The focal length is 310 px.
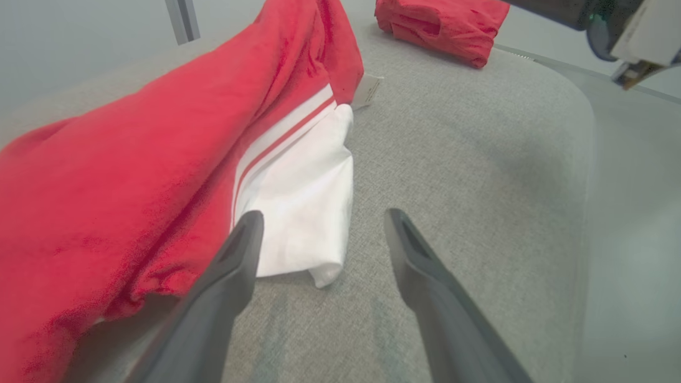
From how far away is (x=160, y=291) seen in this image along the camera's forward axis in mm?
124

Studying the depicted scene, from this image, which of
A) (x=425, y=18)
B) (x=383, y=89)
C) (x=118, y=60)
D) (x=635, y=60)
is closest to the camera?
(x=635, y=60)

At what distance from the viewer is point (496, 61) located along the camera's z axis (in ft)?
1.25

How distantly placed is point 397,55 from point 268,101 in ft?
0.78

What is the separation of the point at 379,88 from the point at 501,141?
4.64 inches

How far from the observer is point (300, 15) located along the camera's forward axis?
197mm

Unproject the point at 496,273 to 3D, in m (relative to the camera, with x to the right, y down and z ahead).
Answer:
(0.087, 0.046, 0.172)

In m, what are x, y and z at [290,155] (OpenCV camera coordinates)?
(-0.031, -0.022, 0.190)

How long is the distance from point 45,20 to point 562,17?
26.70 inches

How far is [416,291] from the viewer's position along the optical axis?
7.8 centimetres

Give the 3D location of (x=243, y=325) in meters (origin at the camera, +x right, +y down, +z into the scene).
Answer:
(-0.042, 0.058, 0.130)

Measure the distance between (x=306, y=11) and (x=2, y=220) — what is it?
0.19 meters

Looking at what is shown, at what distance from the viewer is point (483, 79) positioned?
34.1cm

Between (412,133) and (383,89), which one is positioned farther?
(383,89)

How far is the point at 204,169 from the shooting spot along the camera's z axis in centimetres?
13.9

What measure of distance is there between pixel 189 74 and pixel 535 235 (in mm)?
229

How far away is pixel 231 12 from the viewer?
72.2 cm

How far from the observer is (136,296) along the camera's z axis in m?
0.12

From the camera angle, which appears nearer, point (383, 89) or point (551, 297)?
point (551, 297)

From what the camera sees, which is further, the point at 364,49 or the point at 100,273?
the point at 364,49

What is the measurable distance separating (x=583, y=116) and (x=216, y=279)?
0.38 metres

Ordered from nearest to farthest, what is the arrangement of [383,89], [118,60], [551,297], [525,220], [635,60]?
[635,60] → [551,297] → [525,220] → [383,89] → [118,60]

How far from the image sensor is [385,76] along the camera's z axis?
317 millimetres
